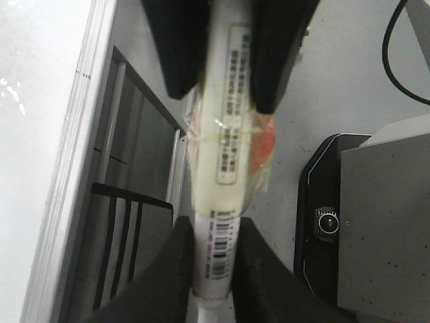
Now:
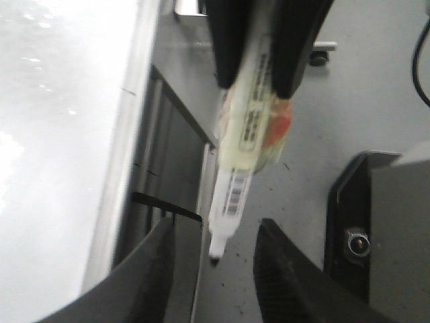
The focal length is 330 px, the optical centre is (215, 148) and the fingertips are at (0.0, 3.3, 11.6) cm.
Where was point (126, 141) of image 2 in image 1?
[79, 129]
